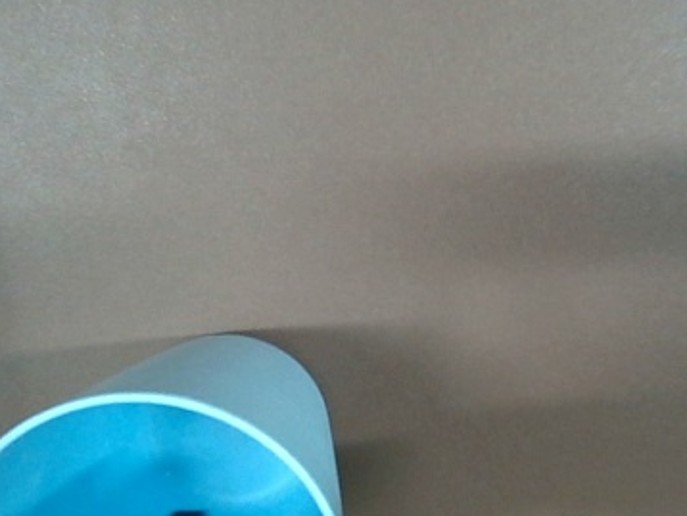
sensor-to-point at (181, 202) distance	9 inches
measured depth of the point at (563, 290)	8 inches
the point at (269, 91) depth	8 inches
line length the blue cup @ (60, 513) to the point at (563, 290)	6 inches
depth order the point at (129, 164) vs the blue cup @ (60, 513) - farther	the point at (129, 164)
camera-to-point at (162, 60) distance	8 inches
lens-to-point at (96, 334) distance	9 inches
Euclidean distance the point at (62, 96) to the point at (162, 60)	1 inch
